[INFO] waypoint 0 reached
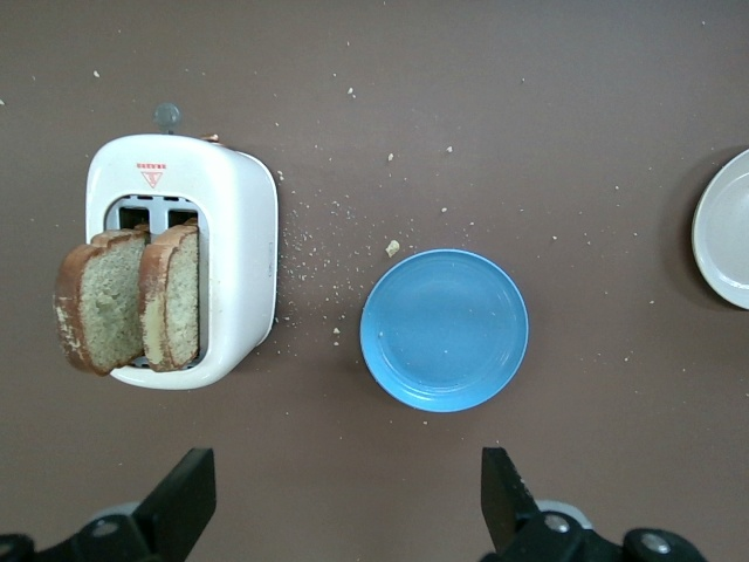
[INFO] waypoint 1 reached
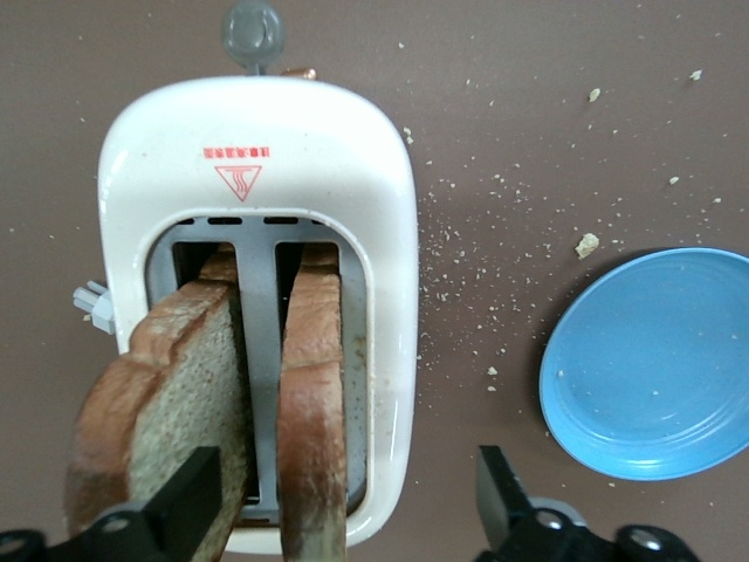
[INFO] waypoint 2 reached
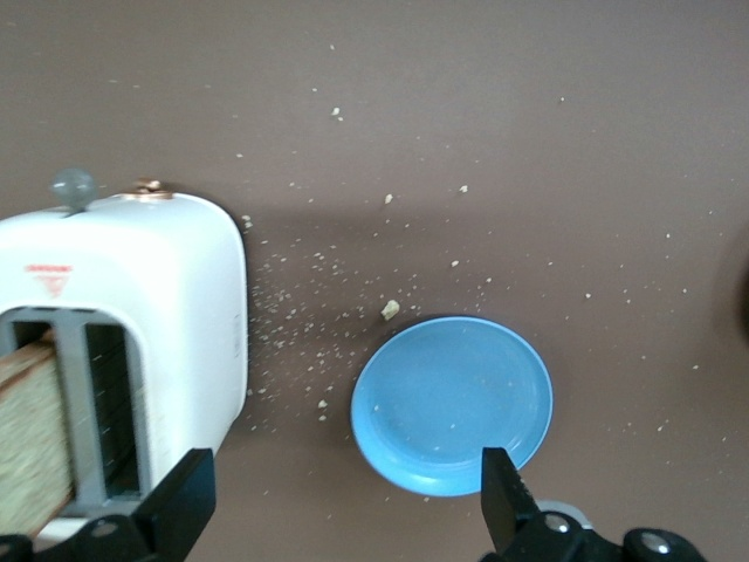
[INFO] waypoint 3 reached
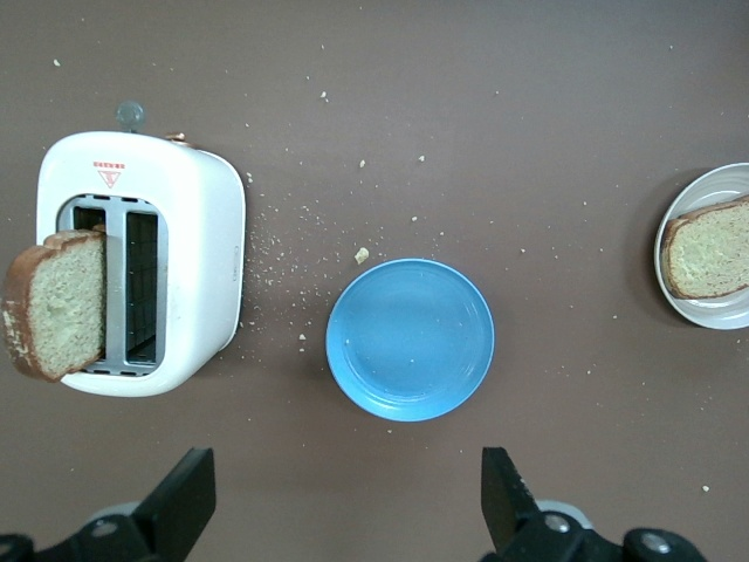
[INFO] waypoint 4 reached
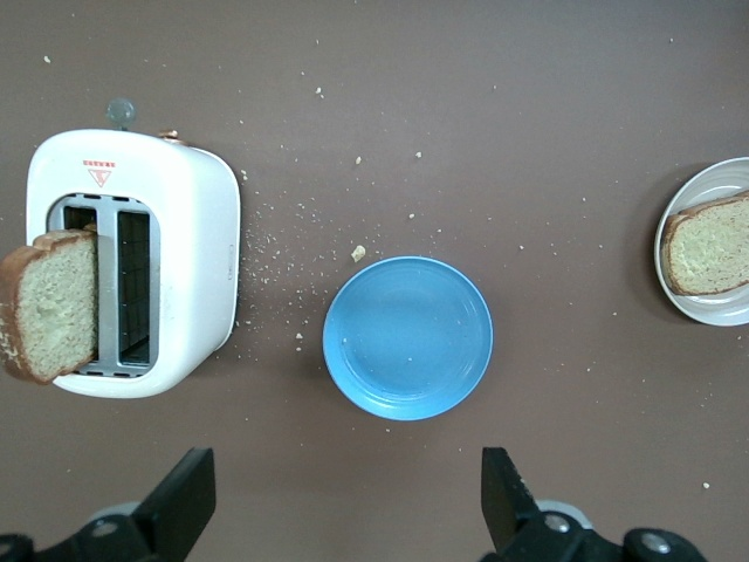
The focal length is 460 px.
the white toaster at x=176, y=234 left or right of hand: left
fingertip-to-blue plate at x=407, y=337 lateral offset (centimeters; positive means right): 4.5
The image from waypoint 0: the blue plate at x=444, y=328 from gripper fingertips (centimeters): 39.7
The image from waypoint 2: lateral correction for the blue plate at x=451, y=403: right
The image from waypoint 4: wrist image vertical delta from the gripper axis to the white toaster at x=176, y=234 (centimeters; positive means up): 8.6
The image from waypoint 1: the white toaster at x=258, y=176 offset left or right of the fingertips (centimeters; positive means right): -3.4
